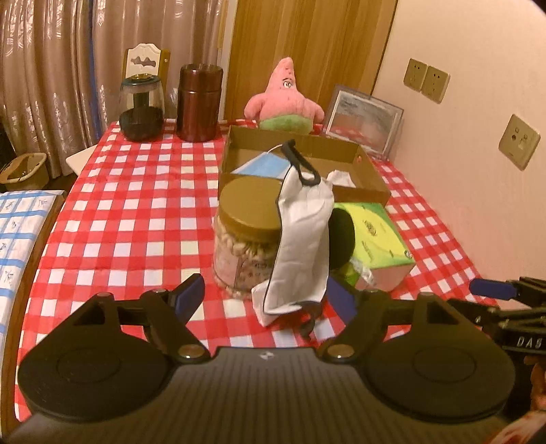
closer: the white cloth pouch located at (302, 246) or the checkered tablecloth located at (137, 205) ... The white cloth pouch.
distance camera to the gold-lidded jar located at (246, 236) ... 259 mm.
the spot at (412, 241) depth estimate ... 466 mm.
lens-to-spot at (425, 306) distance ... 78 mm.
